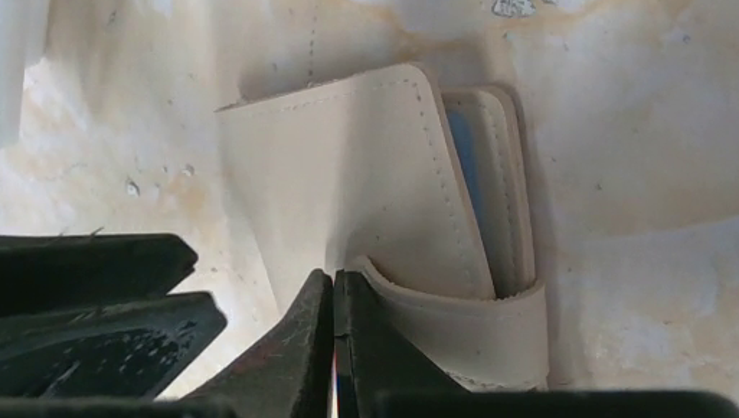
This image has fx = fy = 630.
the surface at 156,287 compared to the tan card holder at 366,178, nearer - The tan card holder at 366,178
spatial distance the light blue card at 466,170 to the tan card holder at 366,178 - 25mm
the light blue card at 466,170 range from camera - 130mm
true distance the surface at 494,276 to the surface at 617,212 - 30mm
measured depth of the surface at 306,309 - 115mm
spatial distance the surface at 156,287 to the surface at 284,248 - 40mm
line length the surface at 640,384 to the surface at 408,163 - 66mm
farther of the surface at 284,248 and the surface at 640,384 - The surface at 284,248
